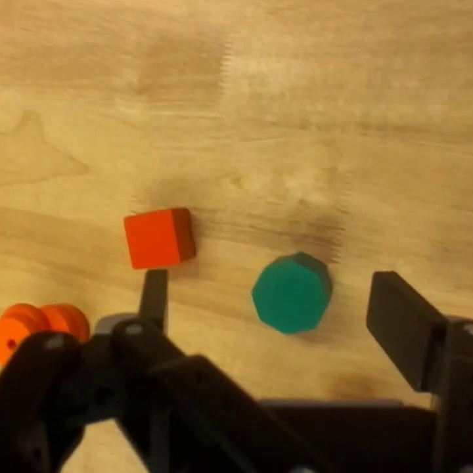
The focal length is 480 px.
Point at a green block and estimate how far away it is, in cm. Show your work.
Location: (293, 288)
Edges: (260, 275), (325, 309)
Apparent size = √((325 − 260)² + (309 − 275)²) = 73 px
True size ≈ 3.7 cm
Depth = focal length × true size ÷ apparent size = 480 × 3.7 ÷ 73 = 24.3 cm
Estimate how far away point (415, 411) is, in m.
0.095
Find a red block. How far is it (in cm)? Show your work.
Location: (159, 230)
Edges: (127, 243), (191, 233)
Apparent size = √((191 − 127)² + (243 − 233)²) = 65 px
True size ≈ 3.9 cm
Depth = focal length × true size ÷ apparent size = 480 × 3.9 ÷ 65 = 28.8 cm
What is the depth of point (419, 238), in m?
0.260
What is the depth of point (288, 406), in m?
0.095
